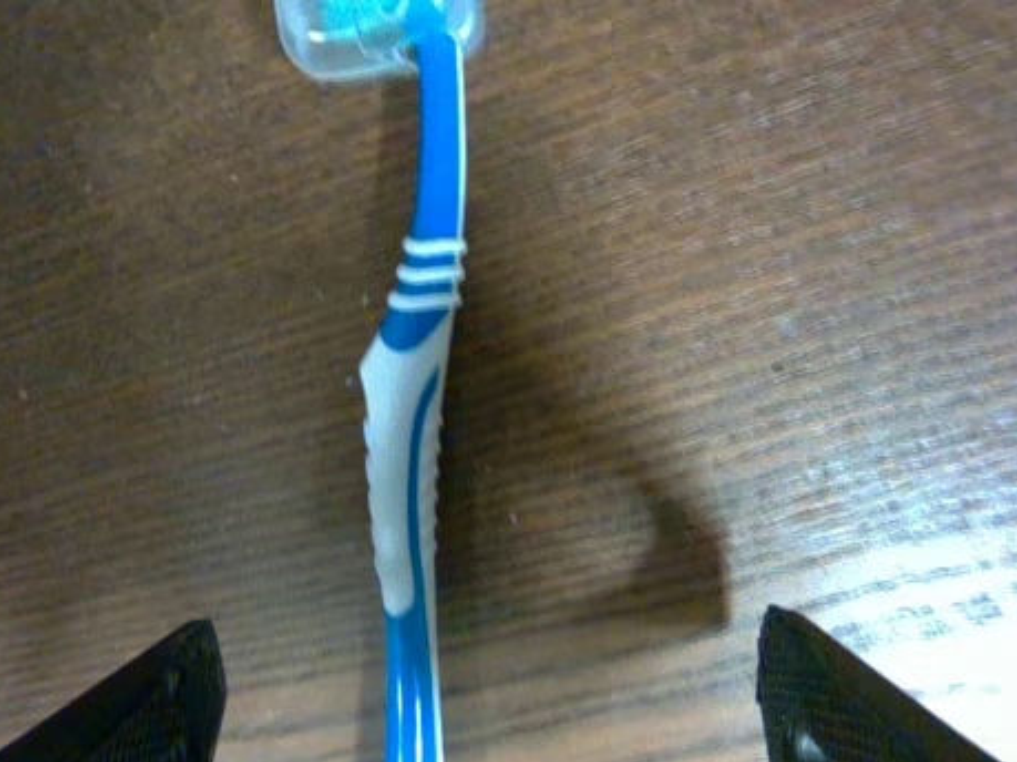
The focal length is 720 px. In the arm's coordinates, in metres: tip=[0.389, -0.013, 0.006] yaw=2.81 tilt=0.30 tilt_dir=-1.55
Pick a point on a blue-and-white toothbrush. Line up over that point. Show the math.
Blue-and-white toothbrush: pixel (373, 36)
Going straight down, the gripper lands at: (474, 606)
Offset right in the picture ≈ -0.013 m
Offset up in the picture ≈ 0.082 m
Picture right, in the arm's axes = (cos(yaw), sin(yaw)) = (cos(2.81), sin(2.81)) = (-0.946, 0.326)
Picture up, in the arm's axes = (-sin(yaw), cos(yaw)) = (-0.326, -0.946)
Move = offset right × picture right + offset up × picture up = -0.013 × (-0.946, 0.326) + 0.082 × (-0.326, -0.946) = (-0.014, -0.082) m
Goal = tip + move = (0.389, -0.013) + (-0.014, -0.082) = (0.375, -0.095) m
Distance to move = √((-0.014)² + (-0.082)²) = 0.083 m
Lined up to begin with (within 0.02 m)? 0.083 ≥ 0.02, so no
